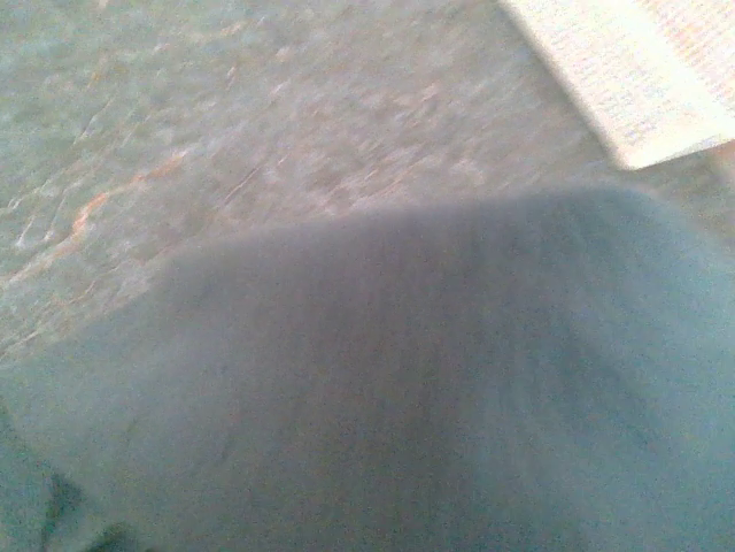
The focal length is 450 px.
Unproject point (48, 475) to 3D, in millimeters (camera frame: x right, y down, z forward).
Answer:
(-142, 90, 203)

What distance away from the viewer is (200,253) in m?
0.283

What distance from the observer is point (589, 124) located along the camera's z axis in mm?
481

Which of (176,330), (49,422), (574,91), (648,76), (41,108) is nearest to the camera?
(49,422)

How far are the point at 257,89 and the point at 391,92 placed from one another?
11.9 centimetres

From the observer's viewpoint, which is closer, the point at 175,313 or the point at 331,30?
the point at 175,313

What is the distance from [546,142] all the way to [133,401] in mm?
418

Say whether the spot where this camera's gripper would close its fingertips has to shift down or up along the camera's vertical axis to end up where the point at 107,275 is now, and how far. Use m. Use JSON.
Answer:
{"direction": "up", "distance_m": 0.036}

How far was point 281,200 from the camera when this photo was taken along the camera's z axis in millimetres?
319

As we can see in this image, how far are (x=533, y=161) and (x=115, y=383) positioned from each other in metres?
0.386

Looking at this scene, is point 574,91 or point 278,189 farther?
point 574,91

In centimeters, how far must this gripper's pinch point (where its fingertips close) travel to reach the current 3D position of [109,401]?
17.7

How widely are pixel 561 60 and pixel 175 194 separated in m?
0.431

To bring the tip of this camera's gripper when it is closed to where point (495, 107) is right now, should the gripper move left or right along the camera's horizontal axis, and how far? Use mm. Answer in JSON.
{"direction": "right", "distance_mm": 130}

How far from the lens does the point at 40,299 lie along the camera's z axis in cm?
24.3

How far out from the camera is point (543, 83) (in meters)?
0.487

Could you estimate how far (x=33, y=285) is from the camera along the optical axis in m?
0.245

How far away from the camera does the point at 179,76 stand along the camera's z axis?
337 mm

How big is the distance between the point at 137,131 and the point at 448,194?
0.236m

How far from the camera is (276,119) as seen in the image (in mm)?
348

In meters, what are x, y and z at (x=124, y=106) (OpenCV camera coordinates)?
(-0.165, -0.118, 0.311)

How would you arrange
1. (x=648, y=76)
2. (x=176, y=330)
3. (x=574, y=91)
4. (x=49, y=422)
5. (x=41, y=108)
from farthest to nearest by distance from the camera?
(x=574, y=91) > (x=648, y=76) > (x=41, y=108) > (x=176, y=330) > (x=49, y=422)

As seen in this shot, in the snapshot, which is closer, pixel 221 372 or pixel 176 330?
pixel 221 372

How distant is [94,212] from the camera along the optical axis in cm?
27.3

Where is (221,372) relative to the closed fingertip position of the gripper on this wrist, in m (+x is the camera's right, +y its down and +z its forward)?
(-0.072, 0.013, 0.134)

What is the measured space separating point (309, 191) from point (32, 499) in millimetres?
234

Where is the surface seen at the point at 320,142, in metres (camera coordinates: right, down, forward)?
(-0.032, -0.106, 0.353)
